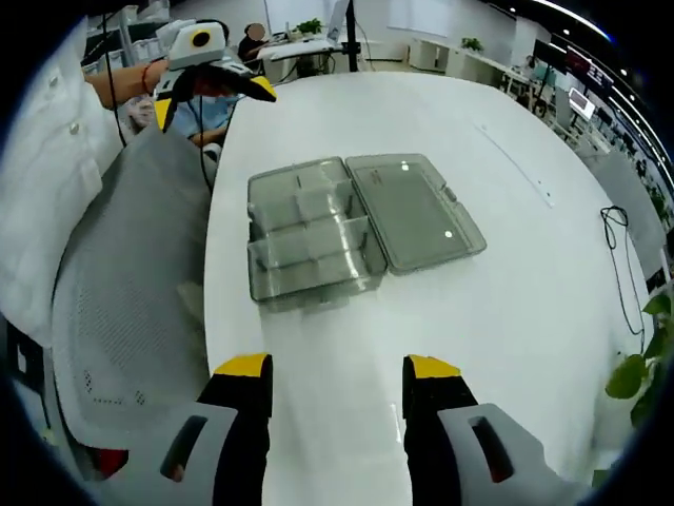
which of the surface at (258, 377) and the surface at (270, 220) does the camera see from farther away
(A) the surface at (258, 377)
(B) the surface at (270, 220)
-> B
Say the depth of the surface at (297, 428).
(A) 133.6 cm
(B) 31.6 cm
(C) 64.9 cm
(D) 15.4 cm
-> D
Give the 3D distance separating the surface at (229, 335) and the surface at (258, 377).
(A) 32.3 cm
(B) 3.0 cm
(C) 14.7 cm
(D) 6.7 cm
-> C
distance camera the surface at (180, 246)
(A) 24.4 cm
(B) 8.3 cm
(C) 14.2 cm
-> A
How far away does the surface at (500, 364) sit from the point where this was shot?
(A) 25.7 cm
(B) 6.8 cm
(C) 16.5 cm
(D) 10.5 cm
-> C
